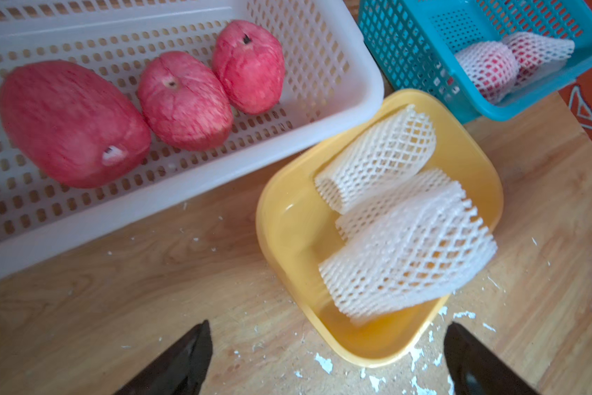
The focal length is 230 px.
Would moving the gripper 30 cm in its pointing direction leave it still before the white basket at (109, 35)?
No
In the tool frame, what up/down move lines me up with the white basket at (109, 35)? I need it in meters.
0.122 m up
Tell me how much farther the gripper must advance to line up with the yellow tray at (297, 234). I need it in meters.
Around 0.135 m
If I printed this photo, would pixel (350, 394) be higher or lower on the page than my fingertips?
Lower
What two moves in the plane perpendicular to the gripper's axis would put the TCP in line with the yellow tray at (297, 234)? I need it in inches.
1.2 in left; 1.8 in down
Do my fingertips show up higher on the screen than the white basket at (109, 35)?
No
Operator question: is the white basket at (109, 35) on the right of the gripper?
No
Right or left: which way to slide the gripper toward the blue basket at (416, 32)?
Right
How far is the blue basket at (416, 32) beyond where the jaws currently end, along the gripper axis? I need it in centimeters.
Around 24.7 cm
